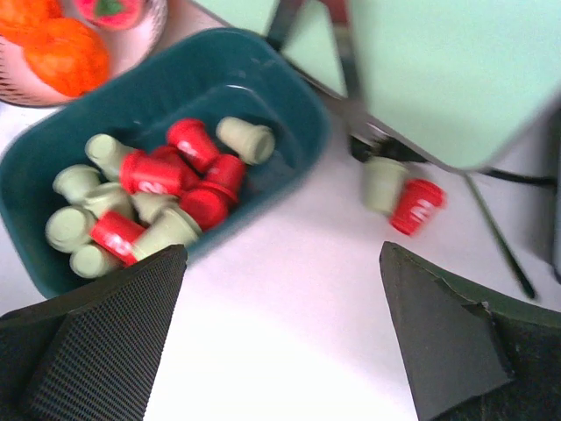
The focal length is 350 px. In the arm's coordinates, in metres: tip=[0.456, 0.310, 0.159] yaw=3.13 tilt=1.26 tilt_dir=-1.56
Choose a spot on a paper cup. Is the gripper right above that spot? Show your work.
Paper cup: pixel (73, 183)
Where the gripper would land: (285, 299)
Error right in the image ≈ -0.176 m
Error up in the image ≈ 0.090 m
Image right, in the arm's axes = (cos(yaw), sin(yaw)) = (cos(3.13), sin(3.13)) = (-1.000, 0.012)
Image up, in the arm's axes = (-sin(yaw), cos(yaw)) = (-0.012, -1.000)
Move = error right · image right + error up · image up = -0.176 · (-1.000, 0.012) + 0.090 · (-0.012, -1.000) = (0.175, -0.092) m
New position = tip + move = (0.456, 0.310) + (0.175, -0.092) = (0.631, 0.218) m
Length of the move = √(0.175² + (-0.092)²) = 0.198 m
Lined up (within 0.02 m)? 0.198 ≥ 0.02, so no
